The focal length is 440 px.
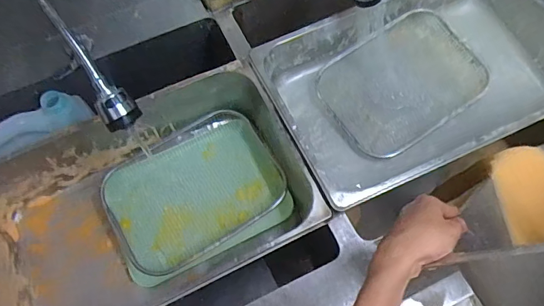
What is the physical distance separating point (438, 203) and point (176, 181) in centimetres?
50.2

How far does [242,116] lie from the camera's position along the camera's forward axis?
831 millimetres

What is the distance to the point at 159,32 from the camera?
2.885 ft

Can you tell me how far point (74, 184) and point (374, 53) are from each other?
62.7cm

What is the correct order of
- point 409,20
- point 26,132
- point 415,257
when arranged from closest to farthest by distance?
1. point 415,257
2. point 26,132
3. point 409,20

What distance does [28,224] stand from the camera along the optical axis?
0.822 meters

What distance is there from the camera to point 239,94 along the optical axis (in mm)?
796

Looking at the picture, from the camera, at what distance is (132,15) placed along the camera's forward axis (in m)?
0.846

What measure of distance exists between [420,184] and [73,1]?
803mm

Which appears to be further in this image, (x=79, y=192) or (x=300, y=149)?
(x=79, y=192)

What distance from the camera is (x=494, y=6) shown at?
2.935ft

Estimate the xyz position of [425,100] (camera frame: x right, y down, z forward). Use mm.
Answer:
(287, -98, 826)

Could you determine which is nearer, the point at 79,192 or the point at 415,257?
the point at 415,257

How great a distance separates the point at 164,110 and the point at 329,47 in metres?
0.337

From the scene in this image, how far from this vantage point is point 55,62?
2.672ft

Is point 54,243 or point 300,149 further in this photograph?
point 54,243

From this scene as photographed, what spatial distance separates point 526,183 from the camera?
600mm

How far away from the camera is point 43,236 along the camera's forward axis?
2.700 feet

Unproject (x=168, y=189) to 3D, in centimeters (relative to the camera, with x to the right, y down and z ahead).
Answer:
(-19.2, 6.9, 82.1)

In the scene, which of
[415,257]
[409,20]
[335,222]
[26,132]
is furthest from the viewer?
[409,20]

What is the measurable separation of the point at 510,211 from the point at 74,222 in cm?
75.6

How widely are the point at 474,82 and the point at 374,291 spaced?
0.575 meters

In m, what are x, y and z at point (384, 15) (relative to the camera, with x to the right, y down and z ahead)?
(0.218, -0.266, 0.852)
